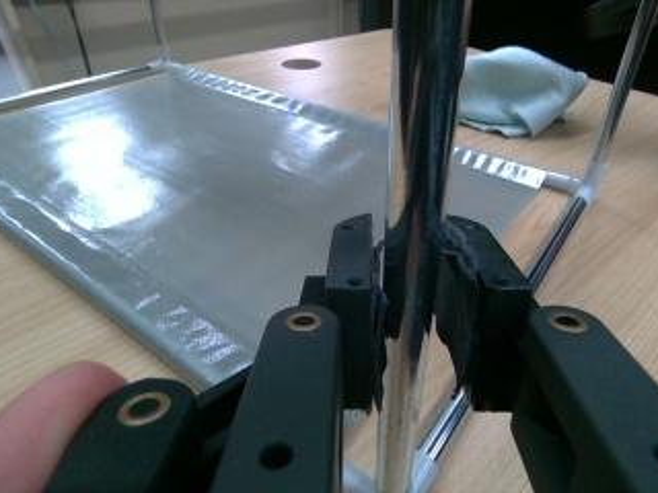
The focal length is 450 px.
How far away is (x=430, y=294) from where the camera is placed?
0.290 feet

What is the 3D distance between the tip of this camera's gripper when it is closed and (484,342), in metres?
0.037

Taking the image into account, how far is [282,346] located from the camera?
0.225 feet

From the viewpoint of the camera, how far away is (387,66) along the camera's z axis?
0.555 m

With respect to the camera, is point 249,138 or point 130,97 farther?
point 130,97

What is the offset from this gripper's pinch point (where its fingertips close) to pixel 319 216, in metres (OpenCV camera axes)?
(-0.023, -0.027, 0.174)

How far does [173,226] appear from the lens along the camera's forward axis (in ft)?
0.916

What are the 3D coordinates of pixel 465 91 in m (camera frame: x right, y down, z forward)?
(0.127, -0.144, 0.404)

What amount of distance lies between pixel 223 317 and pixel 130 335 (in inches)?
1.63

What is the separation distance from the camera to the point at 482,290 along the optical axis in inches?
3.01

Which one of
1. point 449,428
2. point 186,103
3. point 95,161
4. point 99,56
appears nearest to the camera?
point 449,428

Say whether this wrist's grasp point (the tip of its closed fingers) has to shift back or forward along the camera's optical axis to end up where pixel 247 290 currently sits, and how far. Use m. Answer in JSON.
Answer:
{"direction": "forward", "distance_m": 0.120}

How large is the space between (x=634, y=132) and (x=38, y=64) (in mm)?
1589

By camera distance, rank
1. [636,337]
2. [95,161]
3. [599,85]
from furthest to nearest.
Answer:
1. [599,85]
2. [95,161]
3. [636,337]

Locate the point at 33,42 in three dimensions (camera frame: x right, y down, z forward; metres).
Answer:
(-0.857, -0.598, 1.361)

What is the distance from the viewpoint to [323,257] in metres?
0.254

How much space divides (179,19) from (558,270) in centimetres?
165.3

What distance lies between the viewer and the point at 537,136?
383 millimetres

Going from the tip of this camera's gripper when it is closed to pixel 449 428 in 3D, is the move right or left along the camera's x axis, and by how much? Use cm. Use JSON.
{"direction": "right", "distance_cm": 2.8}

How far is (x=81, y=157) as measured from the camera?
0.355 m

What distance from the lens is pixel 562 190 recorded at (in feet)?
1.016

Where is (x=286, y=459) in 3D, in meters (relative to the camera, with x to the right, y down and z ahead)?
(-0.005, 0.025, 0.052)

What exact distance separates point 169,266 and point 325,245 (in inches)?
3.41

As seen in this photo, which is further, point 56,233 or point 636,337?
point 56,233

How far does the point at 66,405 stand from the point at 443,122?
0.068m

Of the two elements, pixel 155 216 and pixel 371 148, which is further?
pixel 371 148

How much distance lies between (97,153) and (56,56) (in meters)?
1.312
